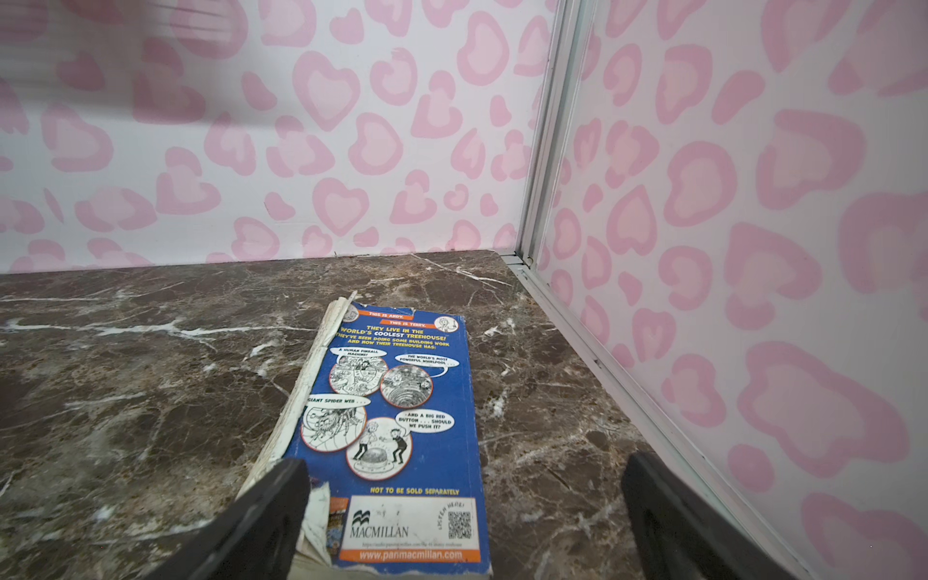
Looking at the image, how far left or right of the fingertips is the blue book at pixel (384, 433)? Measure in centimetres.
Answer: left: 4.8 centimetres
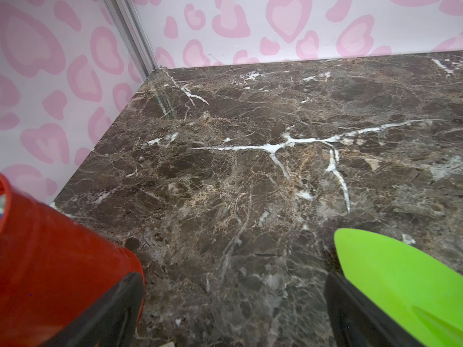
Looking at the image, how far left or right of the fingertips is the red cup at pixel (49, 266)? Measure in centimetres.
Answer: left: 9.0 centimetres
